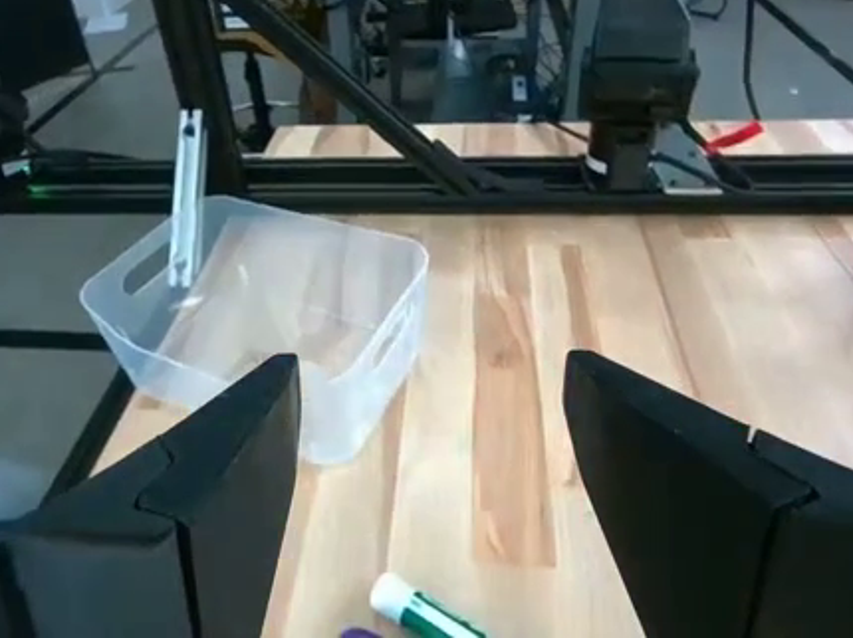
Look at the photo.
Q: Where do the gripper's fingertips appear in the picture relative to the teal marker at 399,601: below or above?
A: above
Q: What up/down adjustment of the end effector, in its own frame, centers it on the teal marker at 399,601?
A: down by 19.4 cm
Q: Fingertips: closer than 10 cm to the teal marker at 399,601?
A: nope
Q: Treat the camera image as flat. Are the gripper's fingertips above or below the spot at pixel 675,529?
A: above
